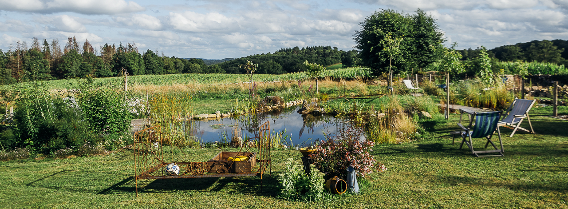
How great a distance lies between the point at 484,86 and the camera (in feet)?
37.9

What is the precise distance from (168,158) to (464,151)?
562 cm

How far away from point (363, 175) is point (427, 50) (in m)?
19.0

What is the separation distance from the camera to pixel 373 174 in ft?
14.9

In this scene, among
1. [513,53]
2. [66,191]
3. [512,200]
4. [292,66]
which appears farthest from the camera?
[292,66]

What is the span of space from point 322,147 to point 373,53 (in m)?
16.6

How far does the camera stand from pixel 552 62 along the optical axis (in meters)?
25.2

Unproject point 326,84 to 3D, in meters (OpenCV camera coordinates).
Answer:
(2.74, -1.26, 19.42)

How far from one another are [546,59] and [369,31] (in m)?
18.6

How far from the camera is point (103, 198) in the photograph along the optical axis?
402 centimetres

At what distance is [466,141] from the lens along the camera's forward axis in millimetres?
5402

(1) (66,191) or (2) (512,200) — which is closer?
(2) (512,200)

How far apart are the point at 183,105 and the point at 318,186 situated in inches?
351

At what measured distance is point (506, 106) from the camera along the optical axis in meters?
9.79

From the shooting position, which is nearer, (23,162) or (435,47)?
(23,162)

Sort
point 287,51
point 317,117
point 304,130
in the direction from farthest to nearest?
1. point 287,51
2. point 317,117
3. point 304,130

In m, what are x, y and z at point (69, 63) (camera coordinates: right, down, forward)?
(-31.26, -5.99, 44.38)

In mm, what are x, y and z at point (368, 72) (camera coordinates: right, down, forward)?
(6257, -2349, 22500)

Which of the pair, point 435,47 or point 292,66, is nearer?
point 435,47

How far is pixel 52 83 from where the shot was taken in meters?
31.2

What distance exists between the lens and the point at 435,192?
12.3 ft

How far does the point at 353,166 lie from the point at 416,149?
259cm

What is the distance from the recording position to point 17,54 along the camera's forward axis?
3944cm
